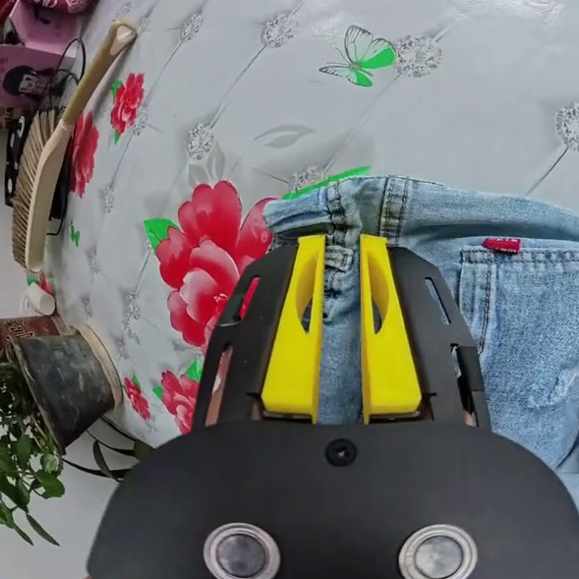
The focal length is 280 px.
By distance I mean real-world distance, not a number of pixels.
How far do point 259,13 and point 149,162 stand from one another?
0.589ft

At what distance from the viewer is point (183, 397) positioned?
34.5 cm

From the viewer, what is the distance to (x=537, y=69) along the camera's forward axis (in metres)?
0.08

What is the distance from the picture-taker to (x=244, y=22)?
16.4 centimetres

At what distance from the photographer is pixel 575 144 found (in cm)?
8.8

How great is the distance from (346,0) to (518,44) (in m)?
0.13

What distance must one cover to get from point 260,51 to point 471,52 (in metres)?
0.16

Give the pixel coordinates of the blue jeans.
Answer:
[559, 309]

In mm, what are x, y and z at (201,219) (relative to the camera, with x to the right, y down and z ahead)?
(-80, -58, 235)

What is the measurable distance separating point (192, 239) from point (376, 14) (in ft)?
0.78

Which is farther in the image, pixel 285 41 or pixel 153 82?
pixel 153 82

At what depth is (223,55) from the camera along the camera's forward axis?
0.18 meters

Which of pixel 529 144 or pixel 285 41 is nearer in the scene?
pixel 529 144

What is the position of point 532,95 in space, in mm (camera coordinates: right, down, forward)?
(142, -112, 92)

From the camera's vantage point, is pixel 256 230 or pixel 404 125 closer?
pixel 404 125

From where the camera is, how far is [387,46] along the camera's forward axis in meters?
0.12

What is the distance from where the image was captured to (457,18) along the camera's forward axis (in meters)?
0.10

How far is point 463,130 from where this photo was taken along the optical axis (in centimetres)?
12.2
